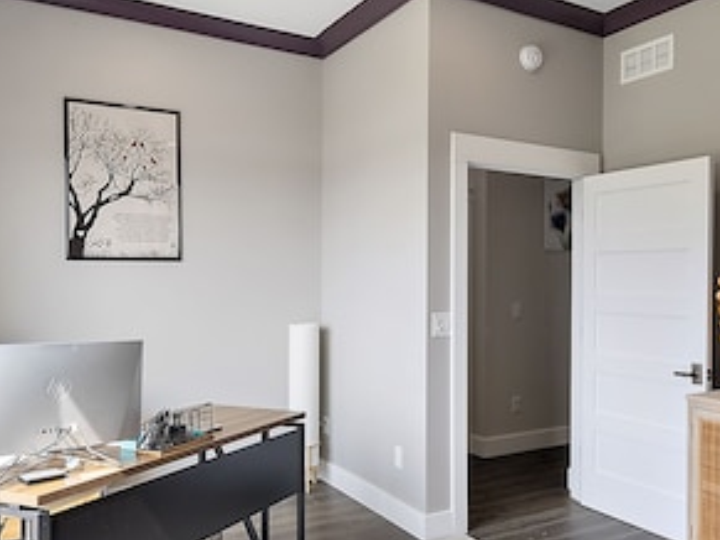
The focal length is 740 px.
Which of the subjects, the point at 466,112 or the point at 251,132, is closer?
the point at 466,112

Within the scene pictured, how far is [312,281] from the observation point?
491 cm

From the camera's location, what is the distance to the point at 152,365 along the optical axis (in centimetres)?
448

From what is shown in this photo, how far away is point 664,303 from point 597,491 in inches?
46.7

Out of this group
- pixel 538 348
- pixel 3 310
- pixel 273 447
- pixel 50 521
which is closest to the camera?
pixel 50 521

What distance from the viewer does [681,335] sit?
3.46 m

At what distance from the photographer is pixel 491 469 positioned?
505cm

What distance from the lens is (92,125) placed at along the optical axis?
4.35 m

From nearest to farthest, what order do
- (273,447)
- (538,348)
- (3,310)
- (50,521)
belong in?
(50,521) < (273,447) < (3,310) < (538,348)

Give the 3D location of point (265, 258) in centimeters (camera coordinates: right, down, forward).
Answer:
(-56, -7, 478)

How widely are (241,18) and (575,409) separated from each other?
10.0 feet

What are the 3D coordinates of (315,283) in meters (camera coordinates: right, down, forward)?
(-0.26, 0.09, 4.92)

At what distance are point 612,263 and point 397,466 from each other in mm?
1616

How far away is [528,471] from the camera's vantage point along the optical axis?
4.92 m

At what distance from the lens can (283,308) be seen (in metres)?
4.82

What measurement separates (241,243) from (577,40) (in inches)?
93.0

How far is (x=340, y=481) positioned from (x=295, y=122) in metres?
2.30

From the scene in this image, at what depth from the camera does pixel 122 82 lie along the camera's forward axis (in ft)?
14.5

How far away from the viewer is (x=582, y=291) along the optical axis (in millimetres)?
4099

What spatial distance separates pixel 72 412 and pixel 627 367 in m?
2.68

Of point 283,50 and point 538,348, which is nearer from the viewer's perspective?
point 283,50

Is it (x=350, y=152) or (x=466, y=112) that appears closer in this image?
(x=466, y=112)

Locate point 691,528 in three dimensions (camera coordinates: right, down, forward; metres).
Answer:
(1.50, 1.17, 3.14)
